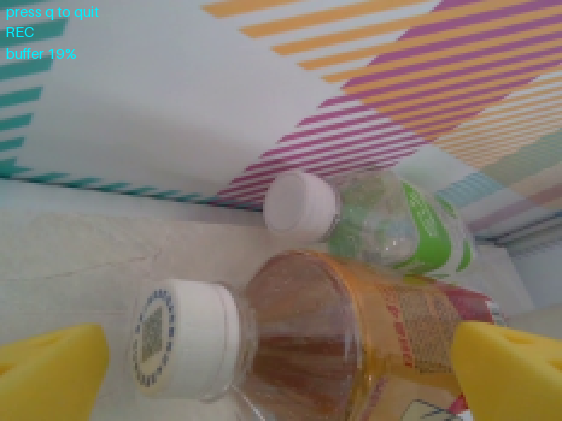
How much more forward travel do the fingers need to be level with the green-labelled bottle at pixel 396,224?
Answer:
8.5 cm
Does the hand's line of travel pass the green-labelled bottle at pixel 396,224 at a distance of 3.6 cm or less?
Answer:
no
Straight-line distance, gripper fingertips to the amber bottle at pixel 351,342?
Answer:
2.1 cm
